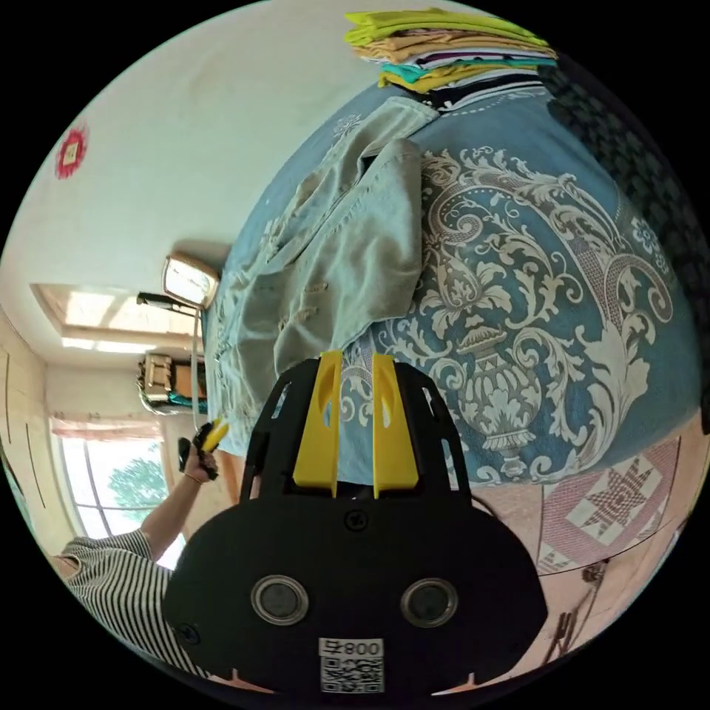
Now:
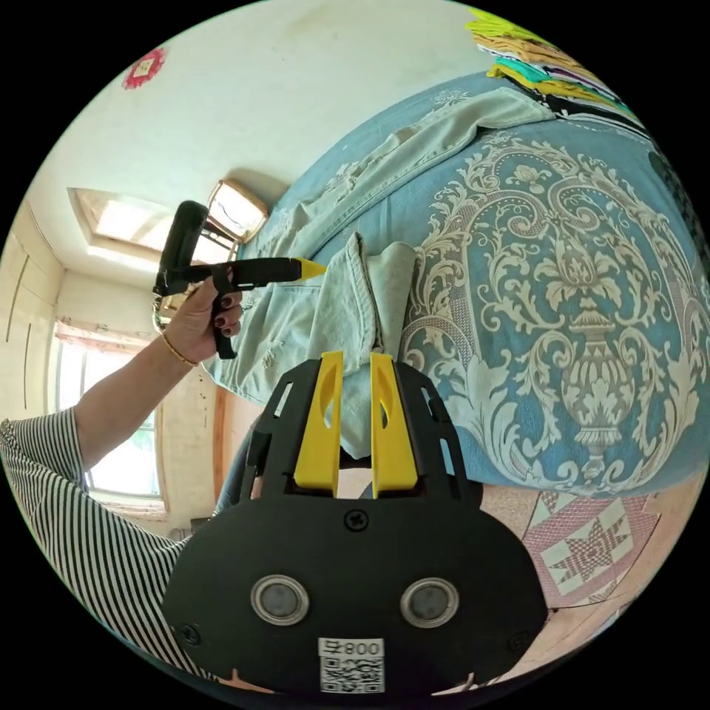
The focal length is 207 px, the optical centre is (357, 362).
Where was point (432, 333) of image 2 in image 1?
[354, 381]
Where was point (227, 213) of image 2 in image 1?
[182, 285]
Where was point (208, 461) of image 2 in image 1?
hidden
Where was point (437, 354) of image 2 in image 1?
[361, 398]
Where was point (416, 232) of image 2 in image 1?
[329, 287]
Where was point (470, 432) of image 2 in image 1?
hidden
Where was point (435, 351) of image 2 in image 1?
[359, 396]
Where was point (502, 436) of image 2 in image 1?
hidden
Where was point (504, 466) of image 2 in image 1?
hidden
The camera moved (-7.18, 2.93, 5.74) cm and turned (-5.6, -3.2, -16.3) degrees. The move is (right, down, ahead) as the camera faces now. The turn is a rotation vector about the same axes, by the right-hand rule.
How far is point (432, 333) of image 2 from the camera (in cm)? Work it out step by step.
Match in image 1: (354, 381)
Lens distortion: small
Corrected for the turn = (354, 381) rotated by (5.6, 3.2, 16.3) degrees = (363, 361)
Parallax in x = 363 - 432 = -69 px
Pixels from centre = 363 - 357 = 6 px
Depth = (focal length * move right - pixels from centre * move ahead) / parallax = (207 * (-7.18) - 6 * 5.74) / (-69) = (-1486.26 - 34.44) / (-69) = -1520.7 / (-69) = 22.0 cm
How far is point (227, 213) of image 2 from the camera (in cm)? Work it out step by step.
Match in image 1: (182, 285)
Lens distortion: too large to triangulate
Estimated depth: about 87.9 cm
